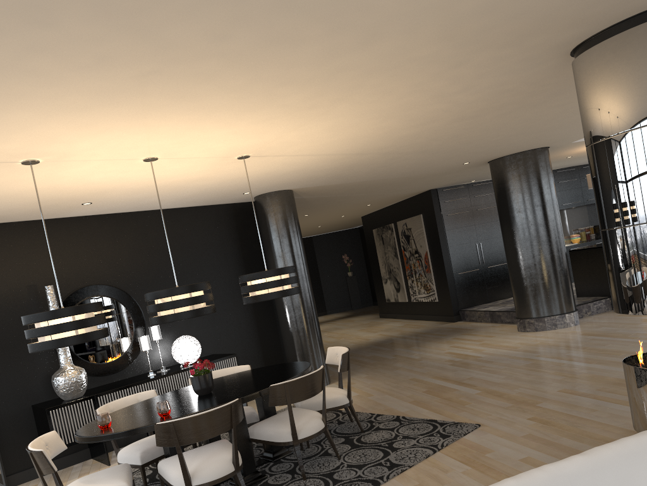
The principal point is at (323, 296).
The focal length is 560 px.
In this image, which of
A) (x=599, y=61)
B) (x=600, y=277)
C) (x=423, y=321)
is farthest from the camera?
(x=423, y=321)

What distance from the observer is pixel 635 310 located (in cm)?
372

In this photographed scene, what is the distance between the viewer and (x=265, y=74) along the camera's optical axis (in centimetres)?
316

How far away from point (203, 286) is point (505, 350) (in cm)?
485

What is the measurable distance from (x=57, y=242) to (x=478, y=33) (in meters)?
5.05

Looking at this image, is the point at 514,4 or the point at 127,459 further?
the point at 127,459

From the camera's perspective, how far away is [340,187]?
8.41 metres

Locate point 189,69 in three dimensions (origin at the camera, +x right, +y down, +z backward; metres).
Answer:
(-0.69, -1.17, -2.88)

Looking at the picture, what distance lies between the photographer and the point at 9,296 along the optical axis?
5.92 metres

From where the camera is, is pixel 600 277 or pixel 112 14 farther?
pixel 600 277

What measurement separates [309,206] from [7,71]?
7.71 metres

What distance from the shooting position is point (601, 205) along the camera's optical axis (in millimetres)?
3837

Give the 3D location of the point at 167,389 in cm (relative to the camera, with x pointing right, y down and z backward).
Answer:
(-177, 105, -632)

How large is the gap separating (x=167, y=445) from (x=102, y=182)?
256 centimetres

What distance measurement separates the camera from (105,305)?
6.54 metres

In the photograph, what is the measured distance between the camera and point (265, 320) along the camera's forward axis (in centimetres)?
799

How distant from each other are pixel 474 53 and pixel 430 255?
8.38 metres

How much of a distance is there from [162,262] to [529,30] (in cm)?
512

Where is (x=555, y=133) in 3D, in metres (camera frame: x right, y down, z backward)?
(3.01, -2.12, -7.25)

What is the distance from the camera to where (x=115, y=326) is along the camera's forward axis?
6594 mm

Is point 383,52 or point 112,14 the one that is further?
point 383,52

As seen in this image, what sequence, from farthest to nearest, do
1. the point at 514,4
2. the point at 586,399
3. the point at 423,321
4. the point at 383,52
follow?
the point at 423,321, the point at 586,399, the point at 383,52, the point at 514,4

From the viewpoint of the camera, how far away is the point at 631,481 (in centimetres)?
185
